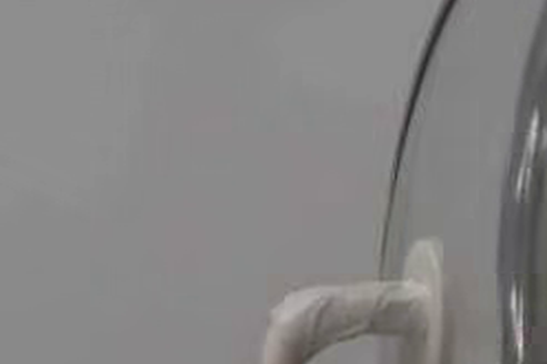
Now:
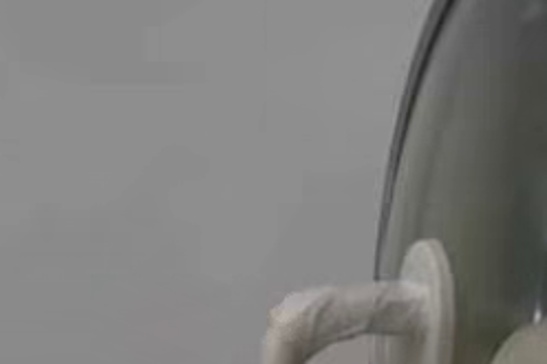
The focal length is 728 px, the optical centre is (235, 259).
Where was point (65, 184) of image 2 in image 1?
[189, 101]
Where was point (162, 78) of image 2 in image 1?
[283, 7]
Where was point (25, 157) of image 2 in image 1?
[153, 75]
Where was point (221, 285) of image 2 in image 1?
[331, 204]
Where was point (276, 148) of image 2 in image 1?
[388, 78]
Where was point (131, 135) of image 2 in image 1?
[252, 59]
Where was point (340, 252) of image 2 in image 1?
[445, 179]
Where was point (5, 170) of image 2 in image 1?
[134, 86]
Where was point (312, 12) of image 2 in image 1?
out of view
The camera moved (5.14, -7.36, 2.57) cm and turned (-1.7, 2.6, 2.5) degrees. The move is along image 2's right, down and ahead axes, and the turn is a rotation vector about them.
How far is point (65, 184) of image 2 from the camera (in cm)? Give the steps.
Match in image 1: (189, 101)
Lens distortion: small
Without the rotation = (189, 101) rotated by (1.7, -2.6, -2.5) degrees = (148, 80)
Disparity in y = 80 - 184 = -104 px
Pixels from centre = 80 - 259 = -179 px
Depth = (focal length × move down - pixels from centre × move ahead) / disparity = (728 × (-7.36) - (-179) × 2.57) / (-104) = (-5358.08 - (-460.03)) / (-104) = -4898.05 / (-104) = 47.1 cm
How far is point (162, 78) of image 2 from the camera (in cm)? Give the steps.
Match in image 1: (283, 7)
Lens distortion: small
Without the rotation = (283, 7) rotated by (1.7, -2.6, -2.5) degrees = (239, -18)
Disparity in y = -18 - 78 = -96 px
Pixels from centre = -18 - 259 = -277 px
Depth = (focal length × move down - pixels from centre × move ahead) / disparity = (728 × (-7.36) - (-277) × 2.57) / (-96) = (-5358.08 - (-711.89)) / (-96) = -4646.19 / (-96) = 48.4 cm
